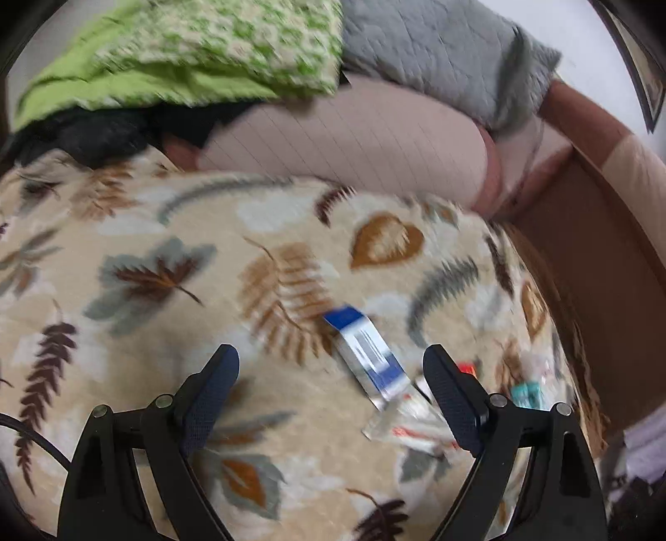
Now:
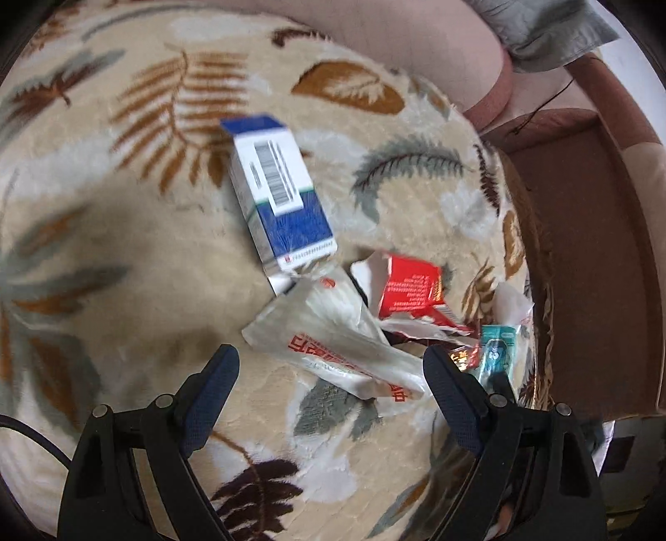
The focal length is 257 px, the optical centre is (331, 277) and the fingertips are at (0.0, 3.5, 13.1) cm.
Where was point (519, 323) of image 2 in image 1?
[541, 376]
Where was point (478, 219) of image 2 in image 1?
[497, 310]
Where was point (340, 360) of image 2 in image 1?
[420, 436]
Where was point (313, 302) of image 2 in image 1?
[400, 408]
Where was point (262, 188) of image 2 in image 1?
[365, 359]
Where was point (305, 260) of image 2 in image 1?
[394, 391]
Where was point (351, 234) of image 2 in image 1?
[412, 363]
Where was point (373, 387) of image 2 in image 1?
[442, 447]
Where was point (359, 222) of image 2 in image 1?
[415, 352]
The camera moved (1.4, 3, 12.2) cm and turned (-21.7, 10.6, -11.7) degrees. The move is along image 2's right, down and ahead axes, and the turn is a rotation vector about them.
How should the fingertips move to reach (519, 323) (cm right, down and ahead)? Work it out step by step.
Same point in image 1: (541, 376)
Lens distortion: too large to triangulate
Depth: about 22.4 cm
Right of the camera: about 20.8 cm
Down from the camera: about 5.1 cm
From the fingertips = (right, down, depth) - fingertips = (20.8, 5.1, 22.4) - (0.0, 3.5, 13.1) = (20.8, 1.6, 9.3) cm
Is that point where the fingertips would close? no
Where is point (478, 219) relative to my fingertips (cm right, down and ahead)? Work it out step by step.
Same point in image 1: (497, 310)
Lens distortion: too large to triangulate
Depth: about 28.3 cm
Right of the camera: about 18.8 cm
Down from the camera: about -7.4 cm
From the fingertips = (right, down, depth) - fingertips = (18.8, -7.4, 28.3) - (0.0, 3.5, 13.1) = (18.8, -10.9, 15.2) cm
Is that point where the fingertips would close? no
